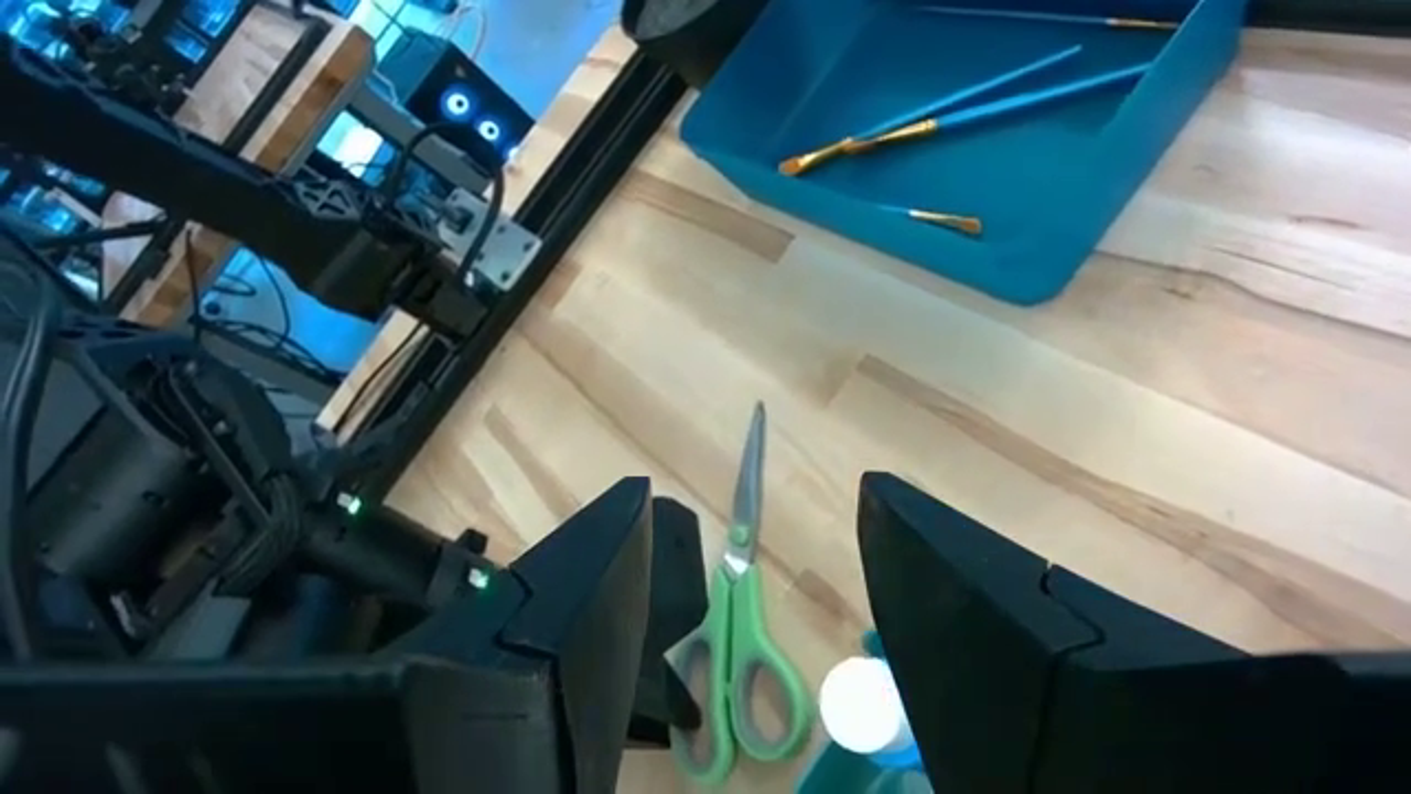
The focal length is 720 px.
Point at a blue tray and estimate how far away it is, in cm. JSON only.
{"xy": [841, 62], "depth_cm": 49.5}
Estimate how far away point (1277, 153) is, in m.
0.31
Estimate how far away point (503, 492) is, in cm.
51.1
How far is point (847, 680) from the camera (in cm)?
22.1
